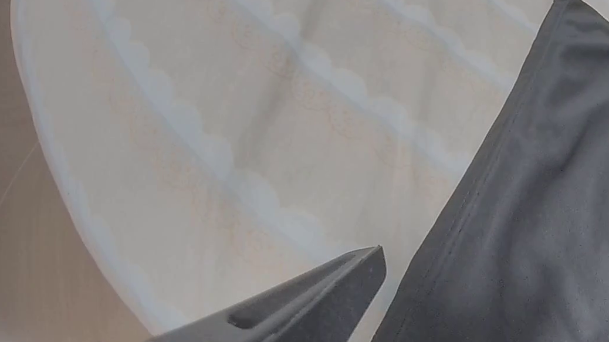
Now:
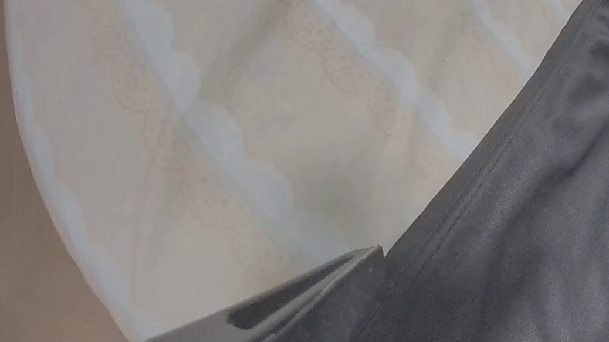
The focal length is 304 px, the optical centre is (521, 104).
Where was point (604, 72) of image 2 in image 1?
[579, 71]
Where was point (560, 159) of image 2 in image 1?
[550, 158]
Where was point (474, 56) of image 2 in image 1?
[455, 86]
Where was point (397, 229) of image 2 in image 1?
[415, 243]
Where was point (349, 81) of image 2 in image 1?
[353, 129]
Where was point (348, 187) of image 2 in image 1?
[368, 215]
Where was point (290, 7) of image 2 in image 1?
[292, 80]
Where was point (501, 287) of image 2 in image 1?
[515, 278]
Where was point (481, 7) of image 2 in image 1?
[454, 42]
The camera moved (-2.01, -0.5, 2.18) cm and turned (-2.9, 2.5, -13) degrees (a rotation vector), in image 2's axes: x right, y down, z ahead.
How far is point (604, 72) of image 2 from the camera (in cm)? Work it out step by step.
In image 1: (579, 71)
Lens distortion: small
Without the rotation = (579, 71) rotated by (2.9, -2.5, 13) degrees = (573, 68)
Disparity in x = 573 − 604 = -31 px
Pixels from centre = 573 − 521 = 52 px
Depth = (focal length × move right − pixels from centre × move ahead) / disparity = (304 × (-2.01) − 52 × 2.18) / (-31) = (-611.04 − 113.36) / (-31) = -724.4 / (-31) = 23.4 cm
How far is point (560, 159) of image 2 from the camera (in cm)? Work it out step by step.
In image 1: (550, 158)
Lens distortion: small
Without the rotation = (550, 158) rotated by (2.9, -2.5, 13) degrees = (526, 146)
Disparity in x = 526 − 560 = -34 px
Pixels from centre = 526 − 521 = 5 px
Depth = (focal length × move right − pixels from centre × move ahead) / disparity = (304 × (-2.01) − 5 × 2.18) / (-34) = (-611.04 − 10.9) / (-34) = -621.94 / (-34) = 18.3 cm
